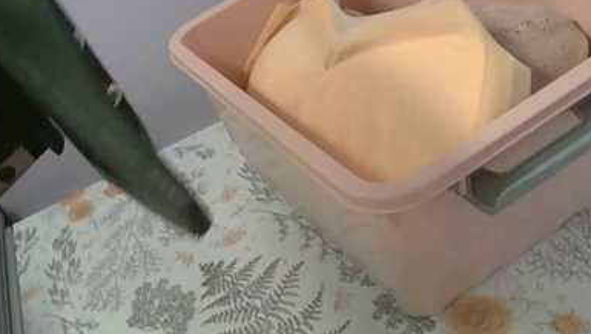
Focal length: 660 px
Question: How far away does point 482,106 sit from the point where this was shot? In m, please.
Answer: ~0.373 m

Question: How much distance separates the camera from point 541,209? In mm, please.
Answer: ~437 mm

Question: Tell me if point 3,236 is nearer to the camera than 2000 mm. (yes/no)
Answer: yes

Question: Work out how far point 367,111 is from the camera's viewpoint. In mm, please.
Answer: ~428 mm

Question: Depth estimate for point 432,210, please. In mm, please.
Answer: ~364 mm

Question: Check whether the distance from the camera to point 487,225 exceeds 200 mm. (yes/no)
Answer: yes

